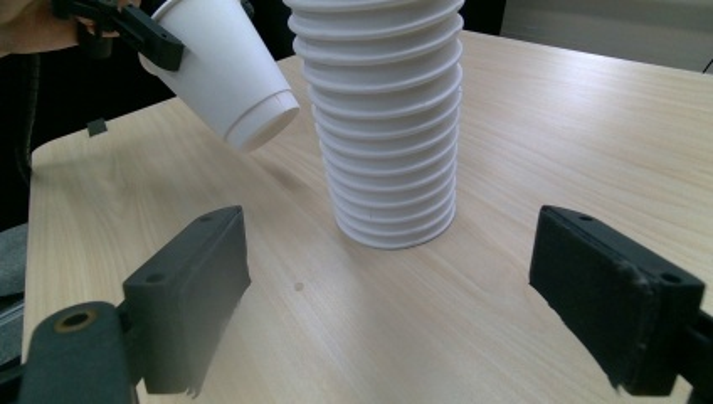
Question: how far is the cup near (227, 76) from pixel (491, 29) in real life
Give it in inches.
Answer: About 47.6 inches

Question: Please tell me the depth of the cup near (227, 76) as seen from the camera. Give it in inches.
Answer: About 9.5 inches

Question: Work out how far pixel (108, 273) is from the camera's viewpoint. Give it in inches.
Answer: About 10.1 inches

Question: In this picture, how far from the camera is pixel (491, 29) in inches?
Answer: About 47.5 inches

Question: What's the distance between pixel (614, 345) and pixel (108, 273) in inches?
Answer: About 11.5 inches

Question: What is the Euclidean distance between pixel (288, 320) and pixel (427, 108) in inches?
Answer: About 5.4 inches

Question: how far is it pixel (594, 174) to pixel (532, 345)
Give it in inches.
Answer: About 6.3 inches

Question: Work out how far pixel (288, 320) is from the camera's viewpoint. Give it in inches.
Answer: About 8.1 inches

